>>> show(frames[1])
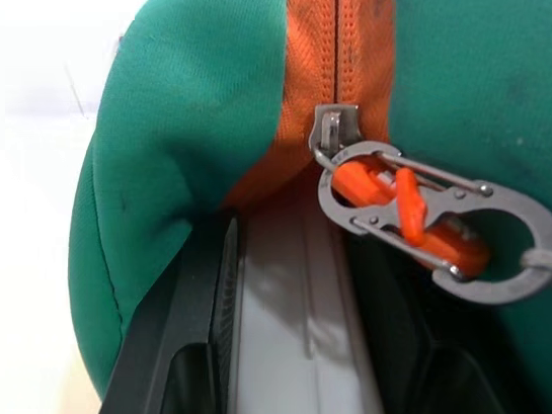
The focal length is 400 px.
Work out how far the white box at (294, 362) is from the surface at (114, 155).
roughly 4.8 cm
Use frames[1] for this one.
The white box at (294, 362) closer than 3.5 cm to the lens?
no
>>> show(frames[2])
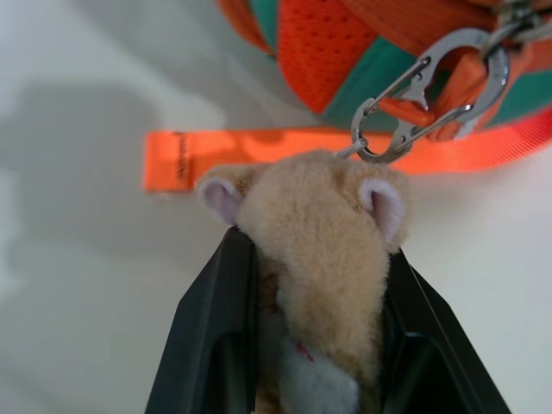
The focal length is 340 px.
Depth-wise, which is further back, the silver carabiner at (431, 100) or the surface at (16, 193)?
the surface at (16, 193)
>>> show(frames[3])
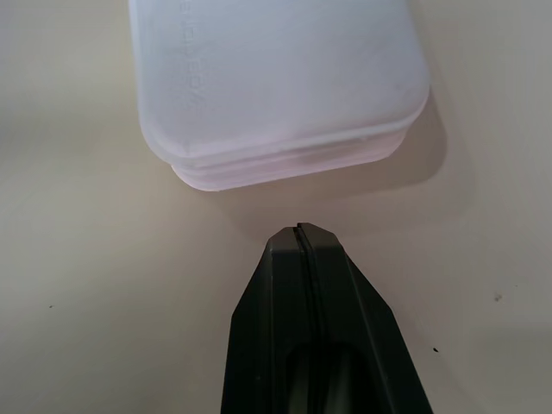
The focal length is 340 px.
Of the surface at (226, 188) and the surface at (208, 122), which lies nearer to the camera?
the surface at (208, 122)
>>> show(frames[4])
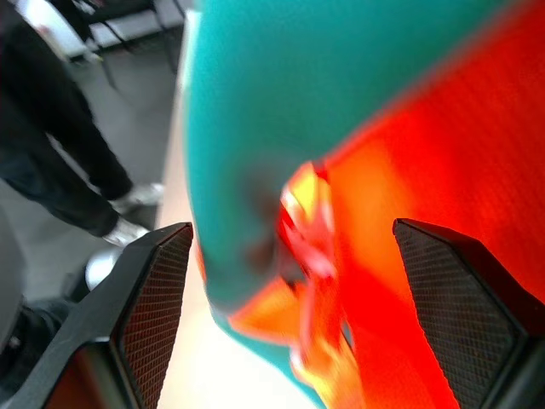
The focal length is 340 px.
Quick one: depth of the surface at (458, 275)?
roughly 7.1 cm
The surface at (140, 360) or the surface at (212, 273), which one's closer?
the surface at (140, 360)
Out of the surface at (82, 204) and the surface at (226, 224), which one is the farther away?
the surface at (82, 204)
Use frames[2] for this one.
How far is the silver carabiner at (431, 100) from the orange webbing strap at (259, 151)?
roughly 7.2 cm
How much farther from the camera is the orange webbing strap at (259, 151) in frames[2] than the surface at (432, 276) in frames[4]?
5.5 cm
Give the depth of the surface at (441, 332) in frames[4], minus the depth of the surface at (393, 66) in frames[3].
-2.2 cm
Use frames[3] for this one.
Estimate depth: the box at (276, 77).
roughly 9.9 cm
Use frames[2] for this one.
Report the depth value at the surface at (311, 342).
roughly 6.1 cm
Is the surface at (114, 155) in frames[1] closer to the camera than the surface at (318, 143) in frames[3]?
yes
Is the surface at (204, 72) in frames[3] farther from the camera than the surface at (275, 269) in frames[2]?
yes
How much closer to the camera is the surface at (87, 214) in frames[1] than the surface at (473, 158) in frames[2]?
5.1 cm
